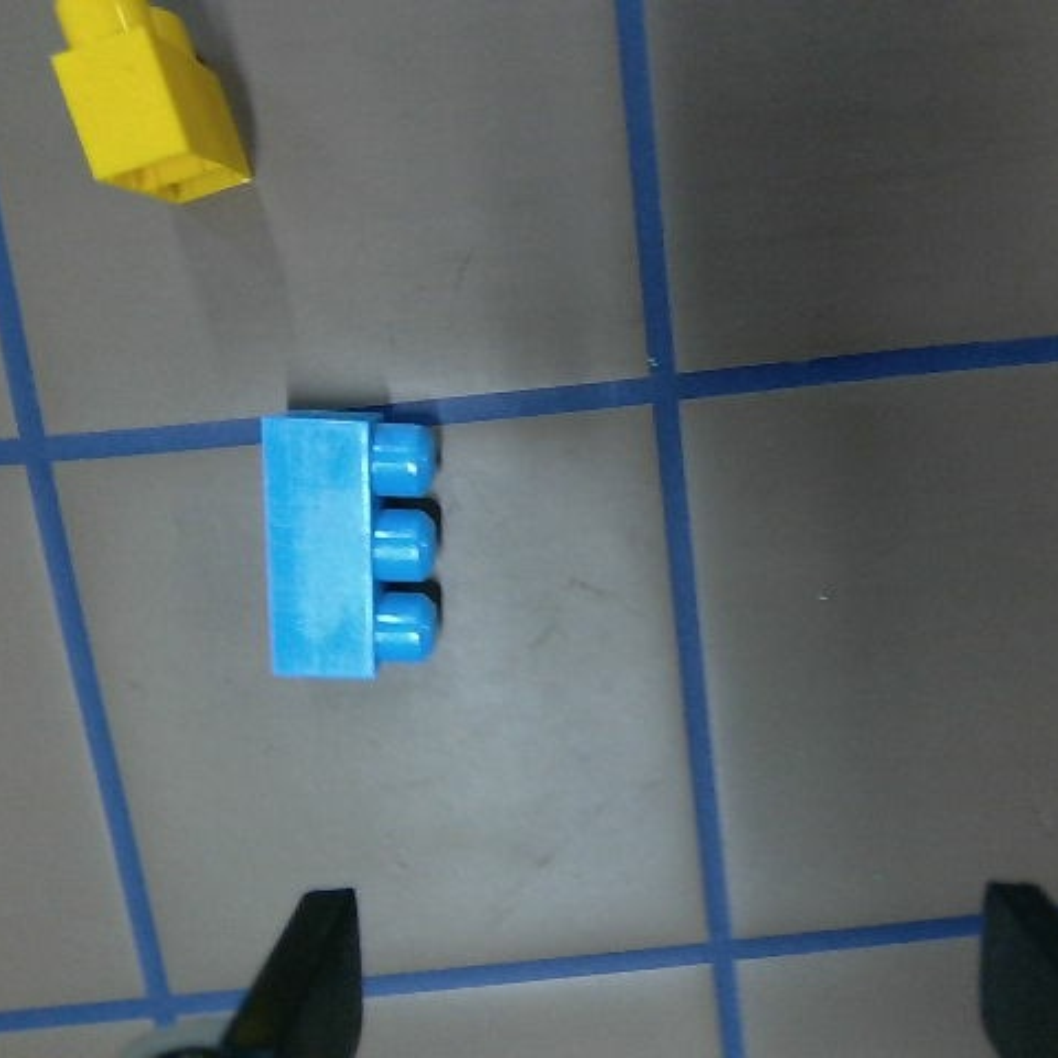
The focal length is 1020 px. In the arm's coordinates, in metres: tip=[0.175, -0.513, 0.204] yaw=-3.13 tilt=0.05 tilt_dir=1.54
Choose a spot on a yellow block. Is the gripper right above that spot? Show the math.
Yellow block: pixel (153, 120)
Spot straight below the gripper: (635, 596)
Gap right in the image ≈ -0.143 m
Gap up in the image ≈ 0.160 m
Image right, in the arm's axes = (cos(yaw), sin(yaw)) = (cos(-3.13), sin(-3.13)) = (-1.000, -0.012)
Image up, in the arm's axes = (-sin(yaw), cos(yaw)) = (0.012, -1.000)
Move = gap right × image right + gap up × image up = -0.143 × (-1.000, -0.012) + 0.160 × (0.012, -1.000) = (0.145, -0.158) m
Target = tip + move = (0.175, -0.513) + (0.145, -0.158) = (0.320, -0.671) m
Length of the move = √(0.145² + (-0.158)²) = 0.214 m
Lined up (within 0.02 m)? 0.214 ≥ 0.02, so no
